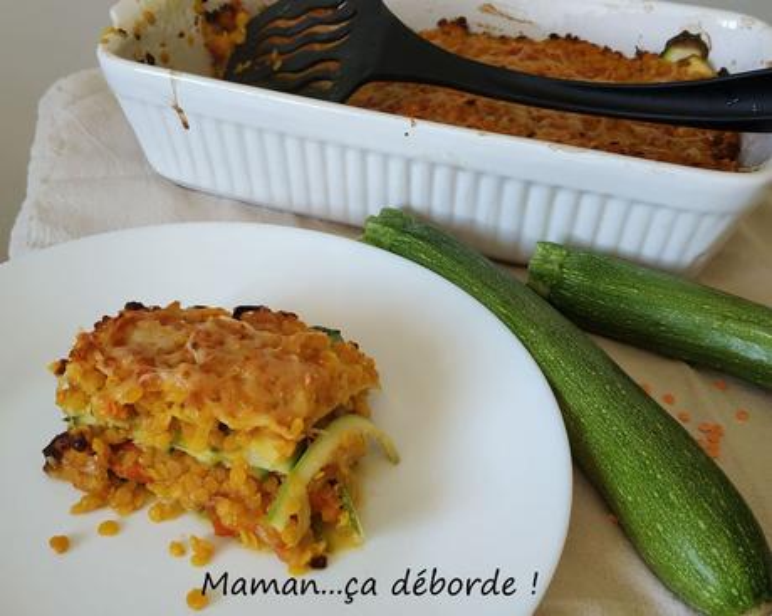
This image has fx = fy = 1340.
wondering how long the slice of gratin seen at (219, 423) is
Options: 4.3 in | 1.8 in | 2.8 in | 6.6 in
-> 4.3 in
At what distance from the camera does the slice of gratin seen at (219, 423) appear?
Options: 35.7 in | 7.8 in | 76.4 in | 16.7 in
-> 16.7 in
